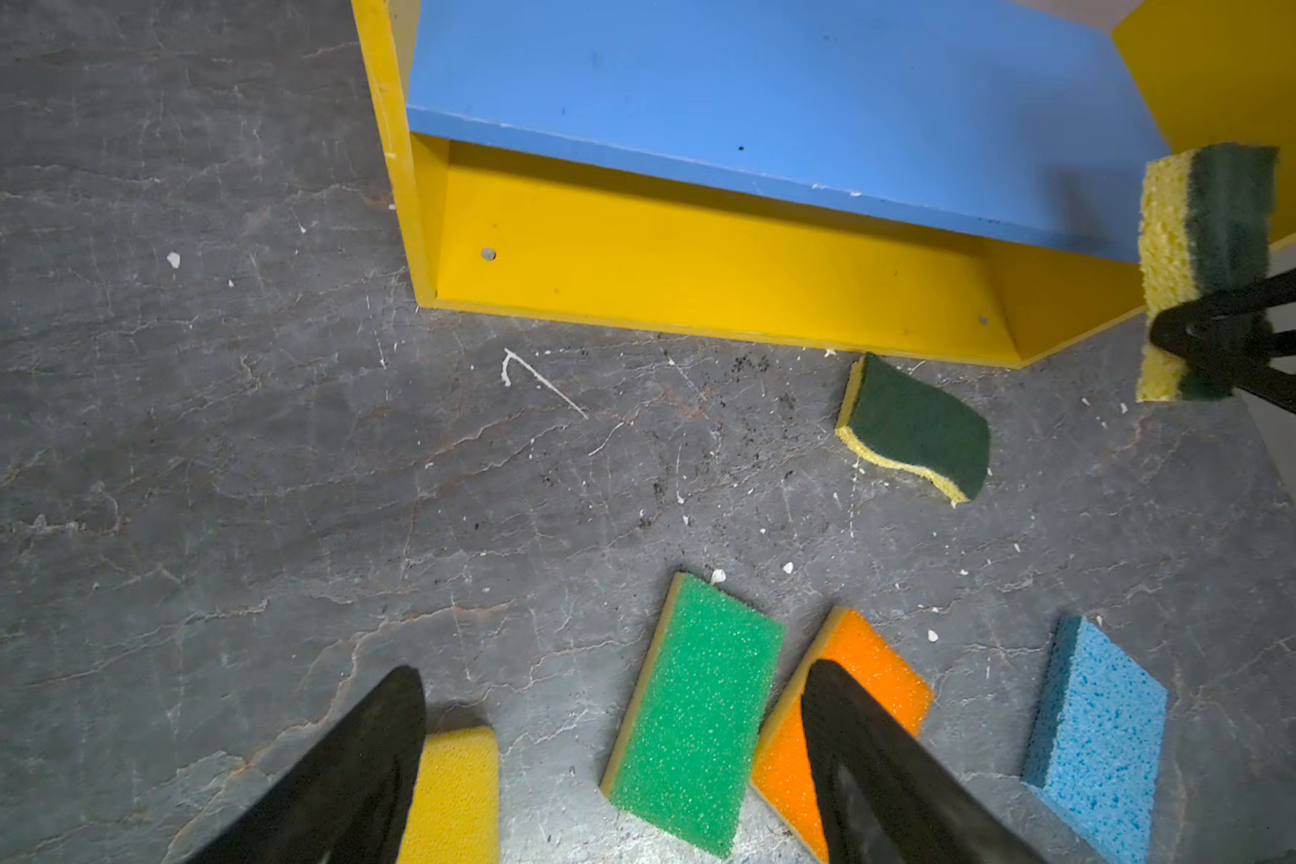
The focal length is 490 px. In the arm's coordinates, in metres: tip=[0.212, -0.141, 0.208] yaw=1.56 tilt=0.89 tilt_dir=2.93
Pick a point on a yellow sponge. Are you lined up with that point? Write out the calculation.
Yellow sponge: at (453, 821)
Going straight down, the gripper lands at: (525, 664)
Gap right in the image: about -0.030 m
Gap up in the image: about -0.058 m
Image right, in the arm's axes = (cos(yaw), sin(yaw)) = (cos(1.56), sin(1.56)) = (0.011, 1.000)
Image up, in the arm's axes = (-sin(yaw), cos(yaw)) = (-1.000, 0.011)
Move = gap right * image right + gap up * image up = -0.030 * (0.011, 1.000) + (-0.058) * (-1.000, 0.011) = (0.058, -0.031) m
Target = tip + move = (0.212, -0.141) + (0.058, -0.031) = (0.270, -0.172) m
Distance to move = sqrt(0.058^2 + (-0.031)^2) = 0.066 m
Lined up (within 0.02 m)? 0.066 >= 0.02, so no
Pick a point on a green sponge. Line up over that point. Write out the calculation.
Green sponge: at (683, 754)
Going straight down, the gripper lands at: (525, 664)
Gap right in the image: about 0.083 m
Gap up in the image: about -0.041 m
Image right, in the arm's axes = (cos(yaw), sin(yaw)) = (cos(1.56), sin(1.56)) = (0.011, 1.000)
Image up, in the arm's axes = (-sin(yaw), cos(yaw)) = (-1.000, 0.011)
Move = gap right * image right + gap up * image up = 0.083 * (0.011, 1.000) + (-0.041) * (-1.000, 0.011) = (0.042, 0.083) m
Target = tip + move = (0.212, -0.141) + (0.042, 0.083) = (0.254, -0.058) m
Distance to move = sqrt(0.042^2 + 0.083^2) = 0.093 m
Lined up already (within 0.02 m)? 0.093 >= 0.02, so no
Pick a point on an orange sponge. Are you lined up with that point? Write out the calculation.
Orange sponge: at (849, 644)
Going straight down, the gripper lands at: (525, 664)
Gap right in the image: about 0.193 m
Gap up in the image: about 0.007 m
Image right, in the arm's axes = (cos(yaw), sin(yaw)) = (cos(1.56), sin(1.56)) = (0.011, 1.000)
Image up, in the arm's axes = (-sin(yaw), cos(yaw)) = (-1.000, 0.011)
Move = gap right * image right + gap up * image up = 0.193 * (0.011, 1.000) + 0.007 * (-1.000, 0.011) = (-0.005, 0.193) m
Target = tip + move = (0.212, -0.141) + (-0.005, 0.193) = (0.207, 0.052) m
Distance to move = sqrt((-0.005)^2 + 0.193^2) = 0.193 m
Lined up (within 0.02 m)? 0.193 >= 0.02, so no
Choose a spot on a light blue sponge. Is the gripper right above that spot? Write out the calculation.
Light blue sponge: at (1094, 744)
Going straight down, the gripper lands at: (525, 664)
Gap right in the image: about 0.370 m
Gap up in the image: about -0.051 m
Image right, in the arm's axes = (cos(yaw), sin(yaw)) = (cos(1.56), sin(1.56)) = (0.011, 1.000)
Image up, in the arm's axes = (-sin(yaw), cos(yaw)) = (-1.000, 0.011)
Move = gap right * image right + gap up * image up = 0.370 * (0.011, 1.000) + (-0.051) * (-1.000, 0.011) = (0.055, 0.369) m
Target = tip + move = (0.212, -0.141) + (0.055, 0.369) = (0.267, 0.228) m
Distance to move = sqrt(0.055^2 + 0.369^2) = 0.373 m
Lined up (within 0.02 m)? 0.373 >= 0.02, so no
